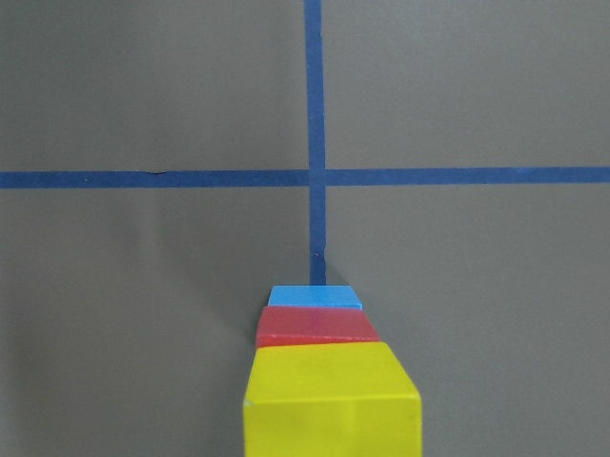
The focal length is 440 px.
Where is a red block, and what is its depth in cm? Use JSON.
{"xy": [284, 326], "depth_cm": 19.2}
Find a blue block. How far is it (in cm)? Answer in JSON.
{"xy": [284, 295], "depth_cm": 24.7}
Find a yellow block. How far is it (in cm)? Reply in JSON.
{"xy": [329, 400], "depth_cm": 13.5}
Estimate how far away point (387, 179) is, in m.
0.269
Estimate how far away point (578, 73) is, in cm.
26.7
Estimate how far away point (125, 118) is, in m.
0.261
